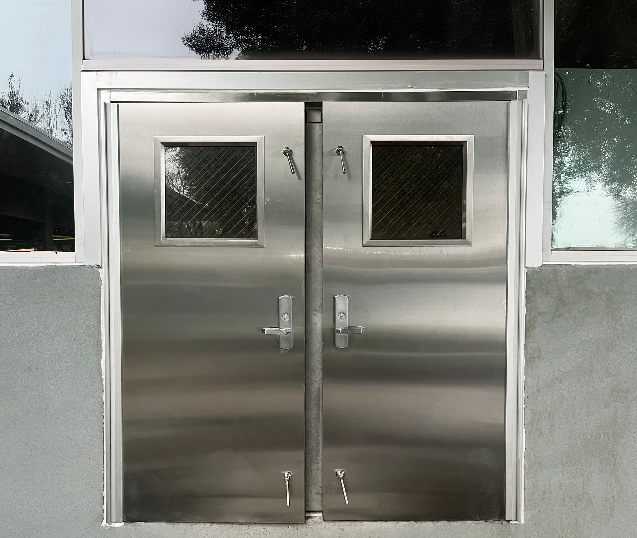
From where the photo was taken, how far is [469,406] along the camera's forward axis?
1926mm

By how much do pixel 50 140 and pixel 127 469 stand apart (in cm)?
154

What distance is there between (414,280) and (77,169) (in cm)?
161

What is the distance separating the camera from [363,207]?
1895 mm

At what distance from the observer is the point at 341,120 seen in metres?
1.89

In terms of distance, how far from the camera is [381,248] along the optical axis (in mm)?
1900

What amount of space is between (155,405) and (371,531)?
1156 mm

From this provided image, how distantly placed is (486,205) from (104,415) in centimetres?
198

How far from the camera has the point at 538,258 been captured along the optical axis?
1906 millimetres

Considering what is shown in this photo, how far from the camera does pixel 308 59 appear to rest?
190cm

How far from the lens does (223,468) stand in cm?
192

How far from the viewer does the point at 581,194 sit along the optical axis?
1971 mm

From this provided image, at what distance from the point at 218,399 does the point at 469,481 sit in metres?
1.22

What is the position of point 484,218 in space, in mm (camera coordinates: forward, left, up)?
(1907, -759, 232)

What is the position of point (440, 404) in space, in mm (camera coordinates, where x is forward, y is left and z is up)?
(1922, -565, -623)

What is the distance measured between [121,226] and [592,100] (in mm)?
2255

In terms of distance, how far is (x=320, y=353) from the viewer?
76.6 inches

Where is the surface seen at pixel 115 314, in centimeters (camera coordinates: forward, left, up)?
(190, 92, -21)
